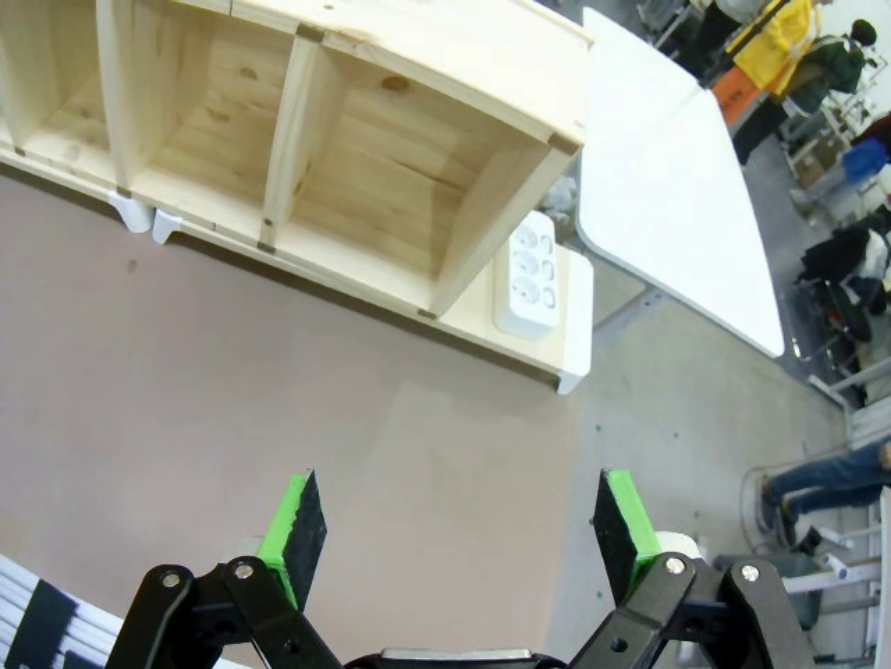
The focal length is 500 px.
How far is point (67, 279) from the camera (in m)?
0.457
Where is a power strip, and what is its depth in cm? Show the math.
Pixel: (536, 272)
Edge pixels: (496, 275), (556, 275)
Span in pixels = 556 - 496 = 60 px
Real span: about 7.7 cm
Depth = focal length * real span / span in pixels = 500 * 7.7 / 60 = 64.2 cm
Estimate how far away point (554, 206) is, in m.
1.045
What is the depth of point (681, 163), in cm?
113.4
